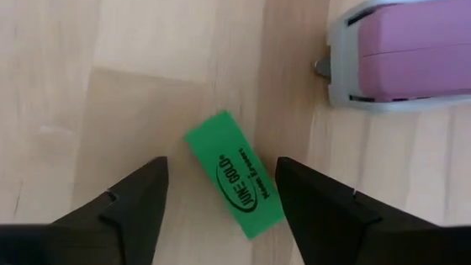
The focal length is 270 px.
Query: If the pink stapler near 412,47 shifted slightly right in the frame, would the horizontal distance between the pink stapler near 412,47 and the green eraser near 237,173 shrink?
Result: no
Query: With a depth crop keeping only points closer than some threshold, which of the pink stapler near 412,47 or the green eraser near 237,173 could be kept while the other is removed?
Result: the pink stapler
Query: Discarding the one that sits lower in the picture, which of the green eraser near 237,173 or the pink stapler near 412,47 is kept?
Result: the pink stapler
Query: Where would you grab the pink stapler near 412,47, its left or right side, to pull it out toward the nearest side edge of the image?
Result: right
